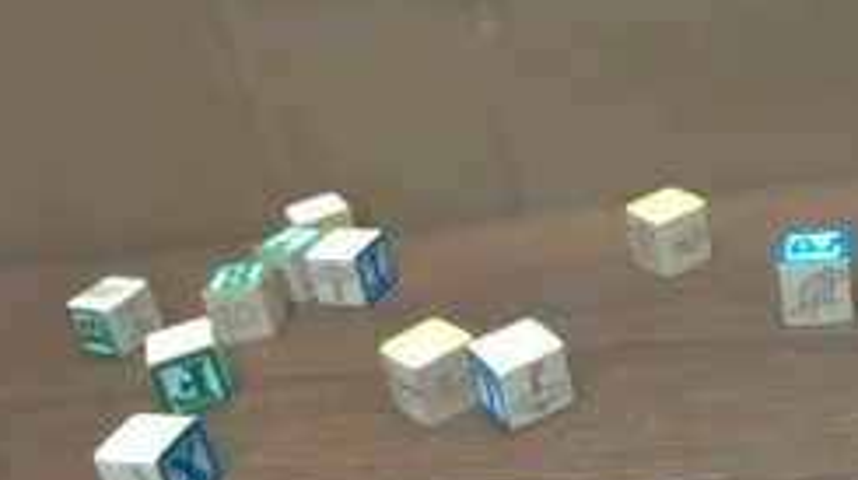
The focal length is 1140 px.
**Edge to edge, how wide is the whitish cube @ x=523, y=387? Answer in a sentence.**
I'd estimate 3.8 centimetres.

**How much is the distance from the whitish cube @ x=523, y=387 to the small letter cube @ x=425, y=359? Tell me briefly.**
Roughly 4.4 centimetres in a straight line.

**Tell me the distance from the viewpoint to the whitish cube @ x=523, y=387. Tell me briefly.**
Roughly 45.2 centimetres from the viewpoint.

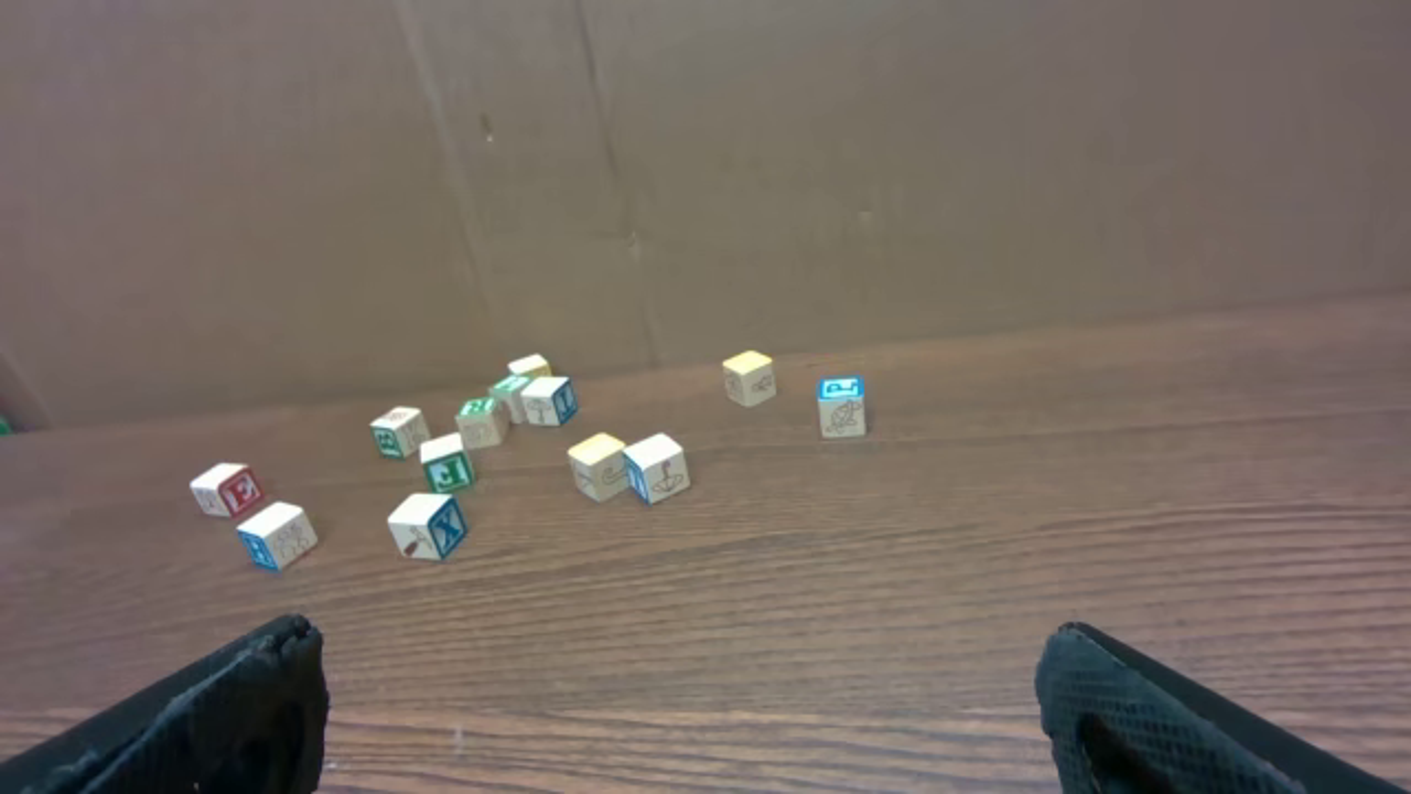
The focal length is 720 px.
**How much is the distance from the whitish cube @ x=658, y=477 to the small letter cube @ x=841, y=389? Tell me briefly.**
Roughly 13.7 centimetres in a straight line.

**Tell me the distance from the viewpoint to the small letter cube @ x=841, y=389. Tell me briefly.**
Roughly 48.3 centimetres from the viewpoint.

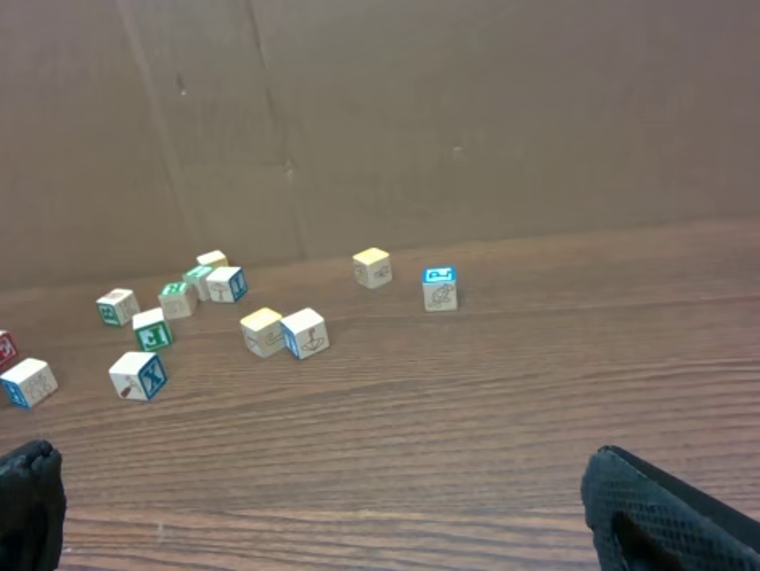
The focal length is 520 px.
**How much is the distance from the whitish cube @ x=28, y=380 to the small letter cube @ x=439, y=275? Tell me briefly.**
Roughly 38.0 centimetres in a straight line.

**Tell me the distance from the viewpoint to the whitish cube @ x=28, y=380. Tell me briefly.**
Roughly 45.8 centimetres from the viewpoint.

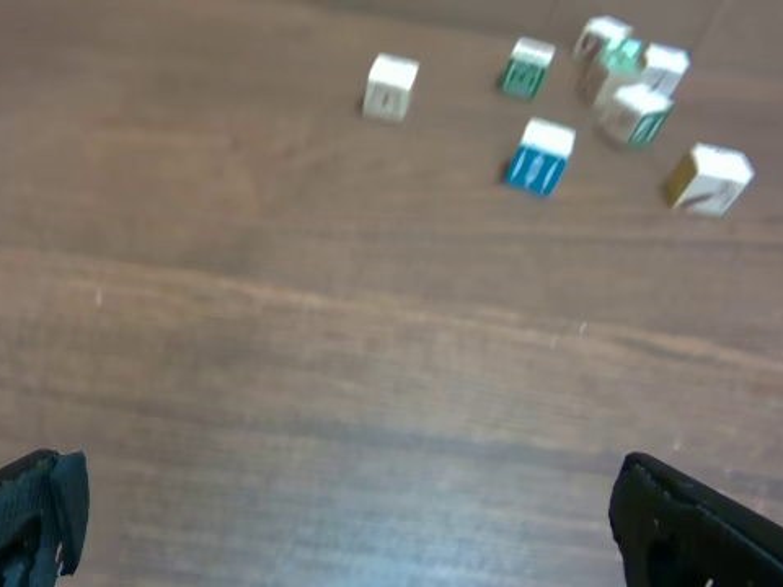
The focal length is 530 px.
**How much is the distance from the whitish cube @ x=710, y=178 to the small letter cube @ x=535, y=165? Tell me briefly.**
Roughly 11.0 centimetres in a straight line.

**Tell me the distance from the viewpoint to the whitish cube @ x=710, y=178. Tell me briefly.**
Roughly 32.7 centimetres from the viewpoint.

